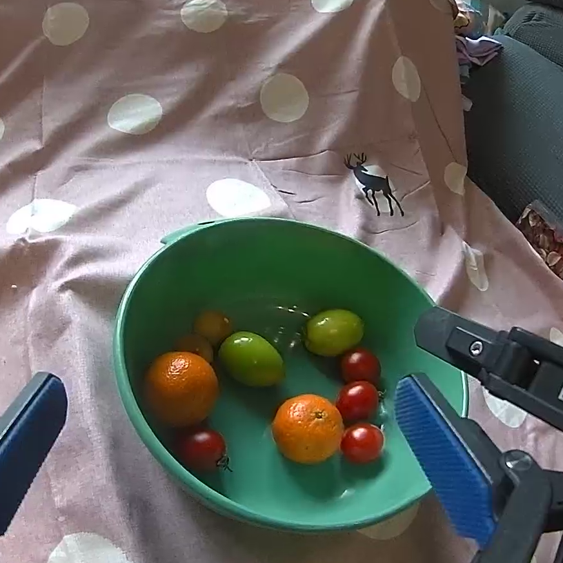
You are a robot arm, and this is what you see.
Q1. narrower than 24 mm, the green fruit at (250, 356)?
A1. Nope

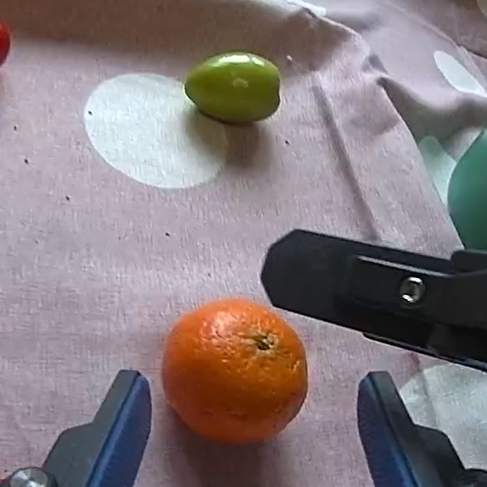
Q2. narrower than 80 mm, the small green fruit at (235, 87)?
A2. Yep

